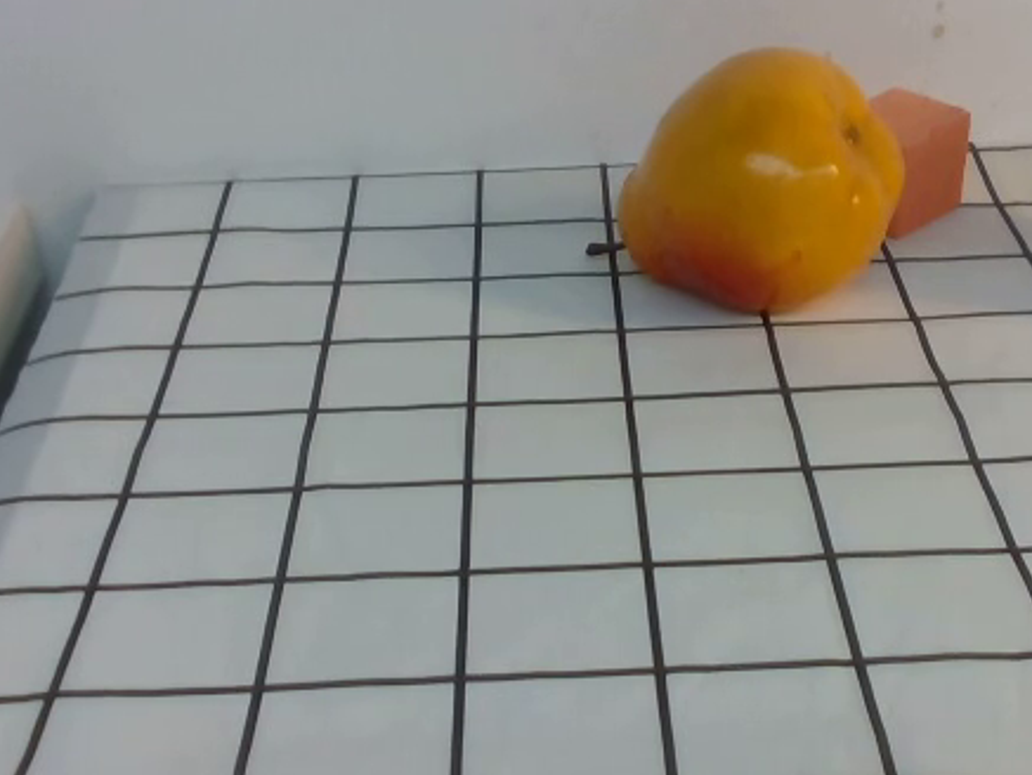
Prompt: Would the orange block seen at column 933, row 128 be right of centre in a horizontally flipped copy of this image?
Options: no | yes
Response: no

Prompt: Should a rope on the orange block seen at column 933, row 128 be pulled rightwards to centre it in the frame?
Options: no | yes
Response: no

